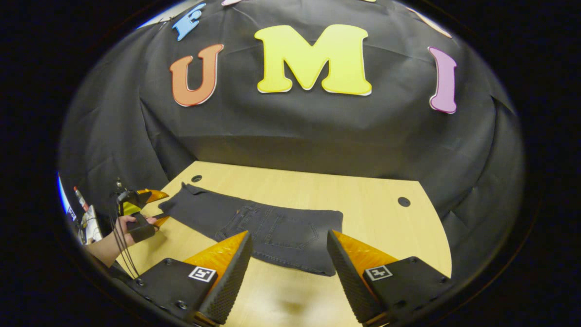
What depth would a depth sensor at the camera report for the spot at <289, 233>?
approximately 36.9 cm
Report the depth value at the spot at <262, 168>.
approximately 67.8 cm
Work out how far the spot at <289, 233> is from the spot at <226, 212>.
approximately 20.8 cm
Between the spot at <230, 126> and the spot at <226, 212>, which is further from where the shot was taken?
the spot at <230, 126>
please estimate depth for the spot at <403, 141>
approximately 44.4 cm
